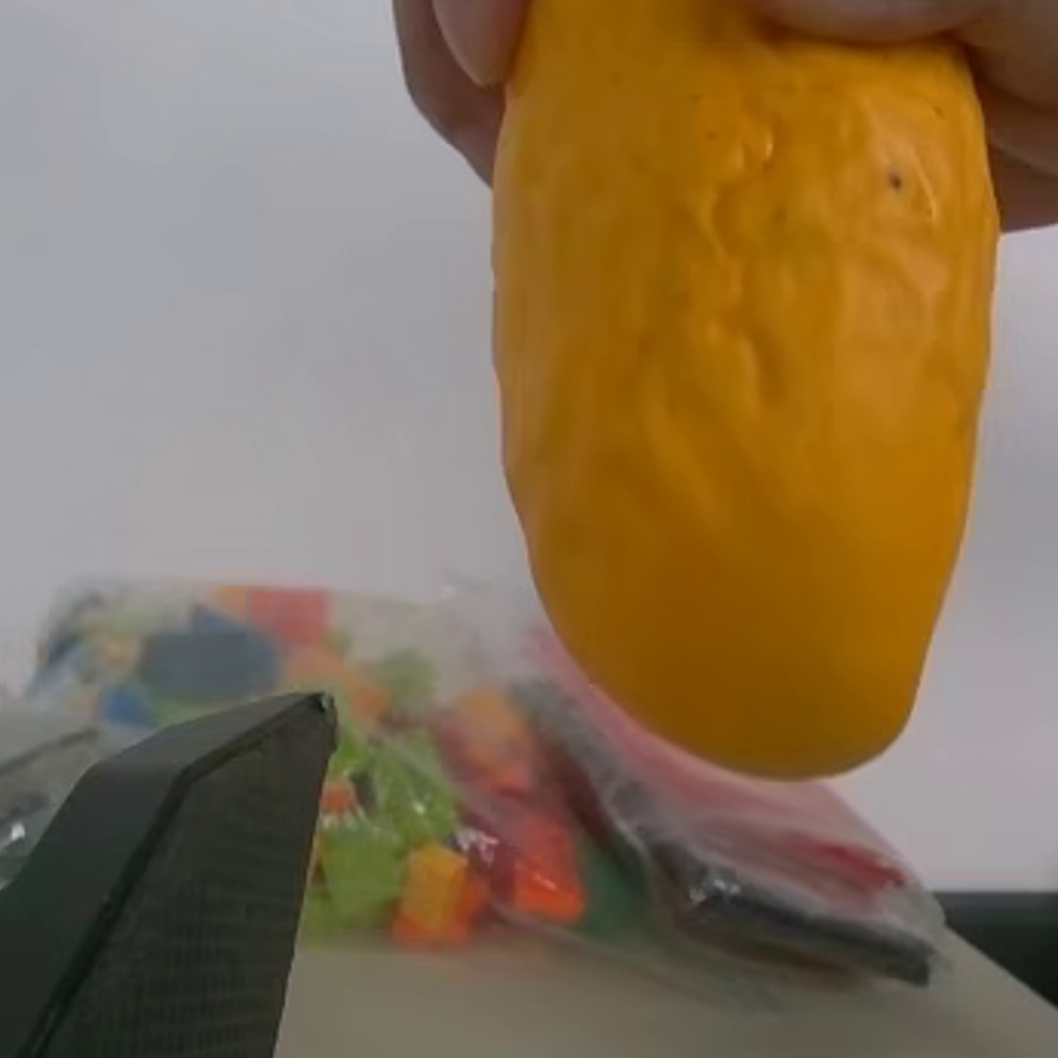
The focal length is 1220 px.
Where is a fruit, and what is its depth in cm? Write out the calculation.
Position in the image: (749, 219)
Opposite edges: (702, 754), (760, 23)
Size in pixels = √((760 − 702)² + (754 − 23)²) = 733 px
Actual size ≈ 5.9 cm
Distance from the camera = focal length × actual size / size in pixels = 1220 × 5.9 / 733 = 9.8 cm
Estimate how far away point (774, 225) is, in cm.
9.0
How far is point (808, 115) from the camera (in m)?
0.091
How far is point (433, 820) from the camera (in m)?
0.537
